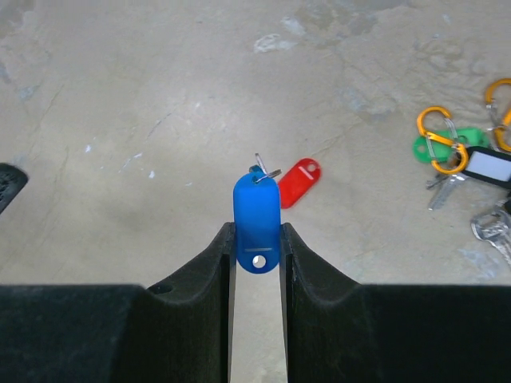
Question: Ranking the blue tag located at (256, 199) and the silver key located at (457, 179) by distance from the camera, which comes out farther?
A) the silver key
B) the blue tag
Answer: A)

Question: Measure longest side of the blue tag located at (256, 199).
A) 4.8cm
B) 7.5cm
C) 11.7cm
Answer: A)

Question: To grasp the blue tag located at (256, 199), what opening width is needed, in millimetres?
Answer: 21mm

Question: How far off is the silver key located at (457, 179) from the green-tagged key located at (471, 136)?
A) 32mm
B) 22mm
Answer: A)

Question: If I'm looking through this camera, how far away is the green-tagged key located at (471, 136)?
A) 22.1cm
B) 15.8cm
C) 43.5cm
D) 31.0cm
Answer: A)

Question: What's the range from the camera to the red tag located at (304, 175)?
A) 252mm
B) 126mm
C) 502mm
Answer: A)

